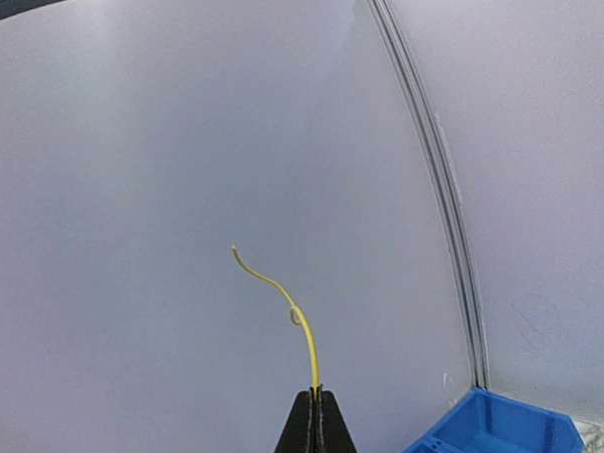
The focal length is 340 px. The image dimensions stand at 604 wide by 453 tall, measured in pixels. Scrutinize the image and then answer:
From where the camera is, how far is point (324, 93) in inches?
20.70

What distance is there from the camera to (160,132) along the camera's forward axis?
0.403 meters

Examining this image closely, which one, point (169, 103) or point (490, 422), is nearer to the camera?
point (169, 103)

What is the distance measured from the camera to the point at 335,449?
0.061 meters

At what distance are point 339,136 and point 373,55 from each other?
208 mm

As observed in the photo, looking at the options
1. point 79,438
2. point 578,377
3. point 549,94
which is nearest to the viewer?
point 79,438

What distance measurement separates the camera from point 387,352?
557 millimetres

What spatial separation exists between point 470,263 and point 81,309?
0.691 m

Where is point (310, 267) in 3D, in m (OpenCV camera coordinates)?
(0.013, 0.061, 0.495)

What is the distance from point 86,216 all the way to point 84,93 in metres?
0.162

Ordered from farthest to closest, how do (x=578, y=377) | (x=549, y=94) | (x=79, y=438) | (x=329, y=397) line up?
(x=578, y=377), (x=549, y=94), (x=79, y=438), (x=329, y=397)

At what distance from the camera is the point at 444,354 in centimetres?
63.2

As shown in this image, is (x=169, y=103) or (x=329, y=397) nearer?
(x=329, y=397)

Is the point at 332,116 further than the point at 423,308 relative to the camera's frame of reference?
No

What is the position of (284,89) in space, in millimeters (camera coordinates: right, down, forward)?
(-29, -212, 491)

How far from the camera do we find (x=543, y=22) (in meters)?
0.357

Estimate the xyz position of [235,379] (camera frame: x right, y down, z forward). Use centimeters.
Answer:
(-9.4, 21.1, 42.8)

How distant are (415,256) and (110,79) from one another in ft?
1.899

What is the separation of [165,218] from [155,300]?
105 mm

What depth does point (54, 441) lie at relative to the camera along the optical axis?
30.0 cm

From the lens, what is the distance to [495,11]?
16.33 inches

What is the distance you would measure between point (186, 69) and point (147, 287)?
0.984 ft

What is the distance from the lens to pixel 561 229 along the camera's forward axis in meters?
0.451
